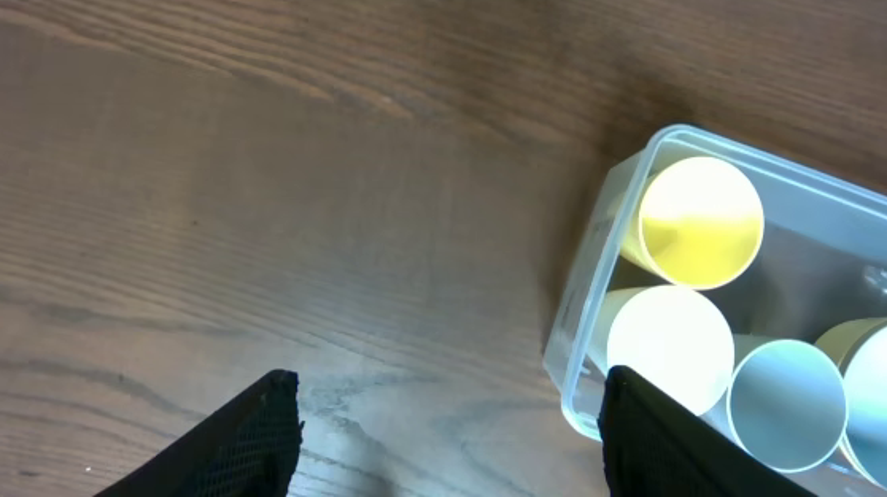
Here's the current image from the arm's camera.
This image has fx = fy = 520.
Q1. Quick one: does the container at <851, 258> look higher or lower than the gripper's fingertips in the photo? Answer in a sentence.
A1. The container at <851, 258> is higher in the photo.

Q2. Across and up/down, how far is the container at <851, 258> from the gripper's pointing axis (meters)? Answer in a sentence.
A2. Go 0.317 m right and 0.133 m down.

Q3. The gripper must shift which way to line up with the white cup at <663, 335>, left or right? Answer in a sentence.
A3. It's right for the white cup at <663, 335>.

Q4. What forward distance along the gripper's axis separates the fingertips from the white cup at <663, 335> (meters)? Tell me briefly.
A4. 0.165 m forward.

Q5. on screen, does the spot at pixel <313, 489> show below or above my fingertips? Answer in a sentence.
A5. In the photo, the spot at pixel <313, 489> is below the fingertips.

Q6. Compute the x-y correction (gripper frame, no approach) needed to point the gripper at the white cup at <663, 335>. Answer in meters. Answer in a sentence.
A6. It's 0.130 m right and 0.123 m down in the gripper's frame.

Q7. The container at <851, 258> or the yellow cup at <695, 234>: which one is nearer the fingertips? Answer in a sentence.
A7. My pick is the yellow cup.

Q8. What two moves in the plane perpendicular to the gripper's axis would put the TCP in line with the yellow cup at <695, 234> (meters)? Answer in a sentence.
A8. Go 0.162 m right and 0.084 m down.

